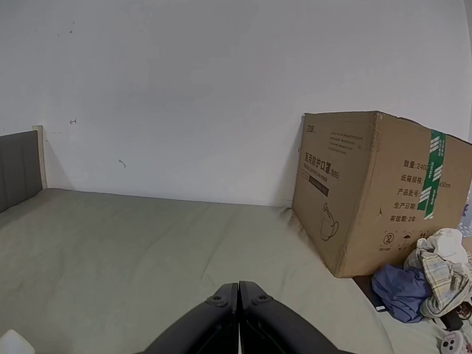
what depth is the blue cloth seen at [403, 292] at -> 46.9 cm.
